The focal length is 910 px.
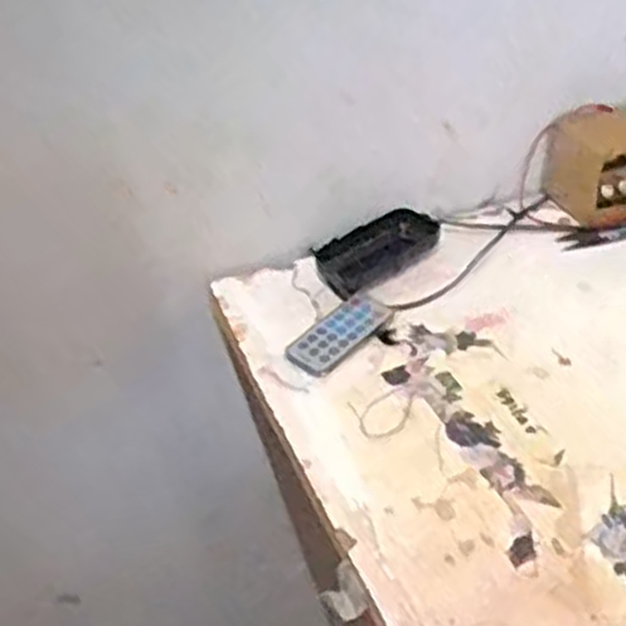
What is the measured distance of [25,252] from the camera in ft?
2.176

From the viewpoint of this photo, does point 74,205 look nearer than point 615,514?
No

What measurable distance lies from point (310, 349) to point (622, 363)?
0.225 meters

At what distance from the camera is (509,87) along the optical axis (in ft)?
2.533

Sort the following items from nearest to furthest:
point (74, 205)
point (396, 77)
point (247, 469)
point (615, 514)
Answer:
point (615, 514)
point (74, 205)
point (396, 77)
point (247, 469)

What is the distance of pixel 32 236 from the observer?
0.650 meters

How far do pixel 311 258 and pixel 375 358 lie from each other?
0.404 feet

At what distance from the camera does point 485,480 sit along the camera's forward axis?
1.861 ft

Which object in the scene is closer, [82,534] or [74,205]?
[74,205]

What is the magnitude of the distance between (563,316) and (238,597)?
50.1 cm

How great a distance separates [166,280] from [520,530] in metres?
0.361

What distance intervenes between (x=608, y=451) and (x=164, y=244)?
1.206 ft

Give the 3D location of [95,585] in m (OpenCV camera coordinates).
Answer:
(-0.212, 0.265, 0.927)

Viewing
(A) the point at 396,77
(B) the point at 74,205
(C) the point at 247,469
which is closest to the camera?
(B) the point at 74,205

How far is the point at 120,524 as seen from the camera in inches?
35.77

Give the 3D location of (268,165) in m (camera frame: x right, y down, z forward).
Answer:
(-0.035, -0.117, 0.718)

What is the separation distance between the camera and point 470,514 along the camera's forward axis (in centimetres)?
54.7

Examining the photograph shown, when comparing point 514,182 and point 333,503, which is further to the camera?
point 514,182

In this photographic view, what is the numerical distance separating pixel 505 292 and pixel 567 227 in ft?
0.398

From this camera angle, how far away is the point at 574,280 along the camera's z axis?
27.75 inches

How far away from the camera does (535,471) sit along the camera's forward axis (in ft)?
1.865

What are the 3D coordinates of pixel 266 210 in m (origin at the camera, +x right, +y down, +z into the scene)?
(-0.038, -0.085, 0.751)

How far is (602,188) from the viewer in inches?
29.96
